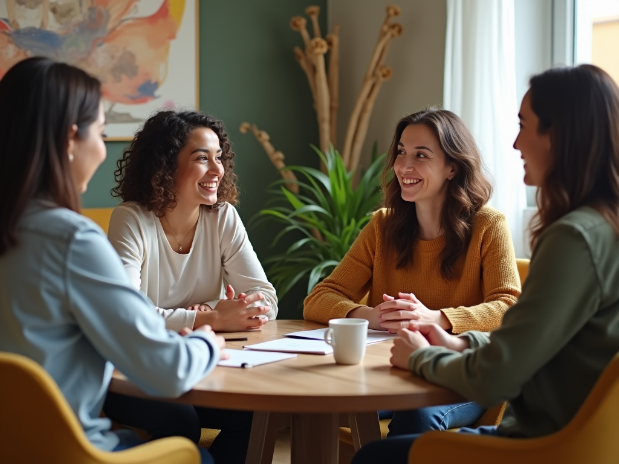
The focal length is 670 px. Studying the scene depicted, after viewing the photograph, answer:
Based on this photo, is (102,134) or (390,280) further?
(390,280)

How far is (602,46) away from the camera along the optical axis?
3090mm

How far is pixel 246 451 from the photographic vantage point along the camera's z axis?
1.89 metres

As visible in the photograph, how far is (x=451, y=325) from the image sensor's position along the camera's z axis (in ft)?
5.95

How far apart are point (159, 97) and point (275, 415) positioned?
2.50m

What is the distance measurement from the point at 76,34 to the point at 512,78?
231 cm

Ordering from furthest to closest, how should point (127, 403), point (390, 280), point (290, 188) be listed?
1. point (290, 188)
2. point (390, 280)
3. point (127, 403)

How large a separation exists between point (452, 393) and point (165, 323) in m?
0.92

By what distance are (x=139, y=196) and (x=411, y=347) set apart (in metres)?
1.26

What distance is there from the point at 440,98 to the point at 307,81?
1.07 meters

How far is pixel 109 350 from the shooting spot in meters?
1.19

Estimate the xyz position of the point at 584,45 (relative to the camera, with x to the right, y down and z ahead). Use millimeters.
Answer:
(1303, -884, 3162)

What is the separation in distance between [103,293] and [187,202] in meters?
1.16

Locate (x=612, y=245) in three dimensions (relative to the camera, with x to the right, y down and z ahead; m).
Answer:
(0.56, 0.02, 1.22)

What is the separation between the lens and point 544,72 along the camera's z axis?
55.7 inches

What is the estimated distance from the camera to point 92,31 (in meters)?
3.67

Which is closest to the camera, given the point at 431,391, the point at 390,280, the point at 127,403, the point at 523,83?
the point at 431,391

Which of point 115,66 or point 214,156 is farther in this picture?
point 115,66

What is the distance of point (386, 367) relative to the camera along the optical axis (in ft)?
4.70

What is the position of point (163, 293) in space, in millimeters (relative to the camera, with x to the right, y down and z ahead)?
(-484, 205, 2211)

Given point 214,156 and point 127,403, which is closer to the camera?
point 127,403

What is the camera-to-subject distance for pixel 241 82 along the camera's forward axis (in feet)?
13.5

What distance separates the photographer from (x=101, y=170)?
12.2 feet
